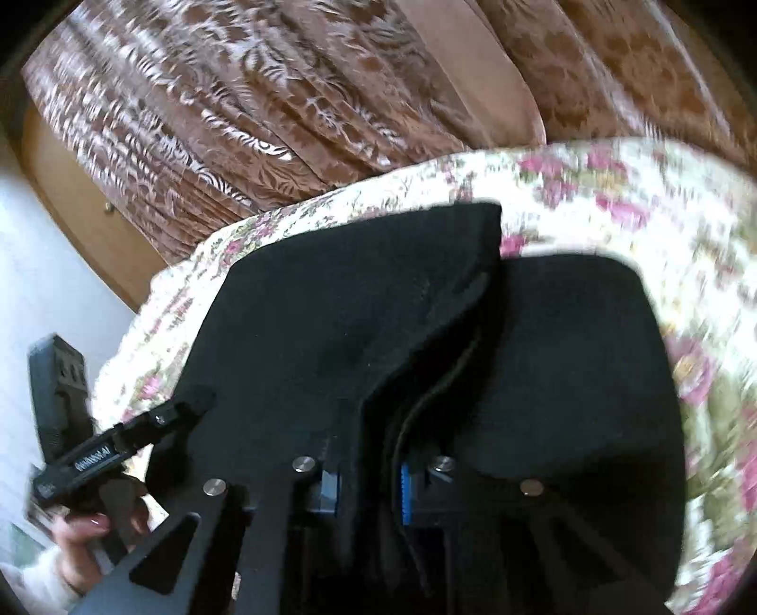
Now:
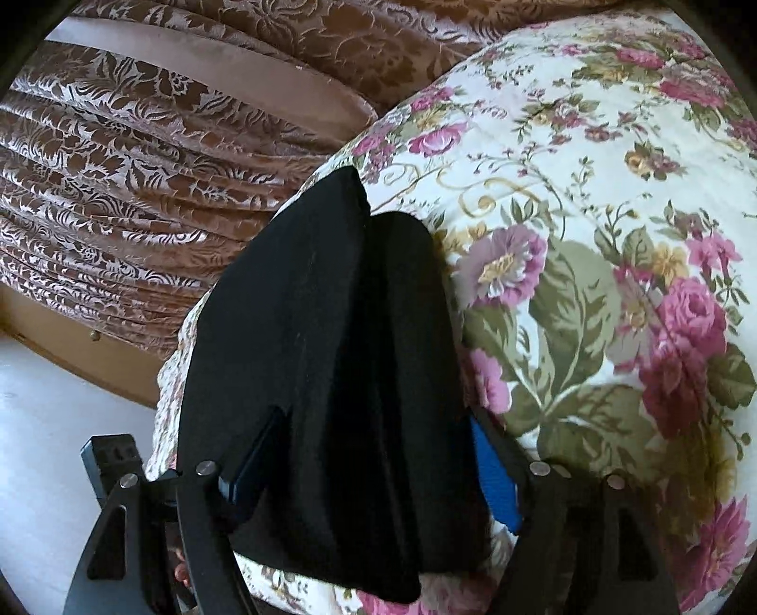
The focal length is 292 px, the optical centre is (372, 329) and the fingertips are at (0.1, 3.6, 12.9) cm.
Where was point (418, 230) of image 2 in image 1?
[638, 287]
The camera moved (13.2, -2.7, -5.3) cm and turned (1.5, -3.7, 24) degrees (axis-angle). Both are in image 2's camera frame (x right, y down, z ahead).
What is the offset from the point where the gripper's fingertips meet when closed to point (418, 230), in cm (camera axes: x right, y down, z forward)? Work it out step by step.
Same point in image 1: (638, 287)
Lens distortion: too large to triangulate
Depth: about 16.3 cm
Right of the camera: about 2.7 cm
Down from the camera: about -5.8 cm
From the fingertips = (right, down, depth) - fingertips = (2.7, -5.8, 16.3) - (0.1, 3.6, 12.9) = (2.6, -9.4, 3.4) cm
Between the fingers? no
